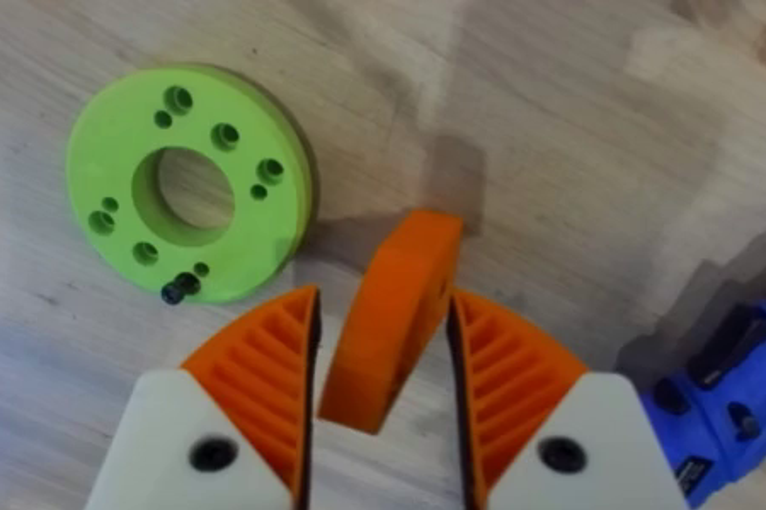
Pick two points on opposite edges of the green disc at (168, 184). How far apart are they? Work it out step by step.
Real span ≈ 9.2 cm
Opposite edges: (68, 184), (310, 184)
Apparent span = 310 − 68 = 242 px
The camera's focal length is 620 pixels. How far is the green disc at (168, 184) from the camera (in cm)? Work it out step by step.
Distance from the camera = focal length × real span / apparent span = 620 × 9.2 / 242 = 23.6 cm
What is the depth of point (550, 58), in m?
0.225
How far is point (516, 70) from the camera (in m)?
0.227
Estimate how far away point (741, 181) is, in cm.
23.8
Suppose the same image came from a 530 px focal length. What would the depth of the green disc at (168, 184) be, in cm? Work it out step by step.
Distance from the camera = focal length × real span / apparent span = 530 × 9.2 / 242 = 20.1 cm
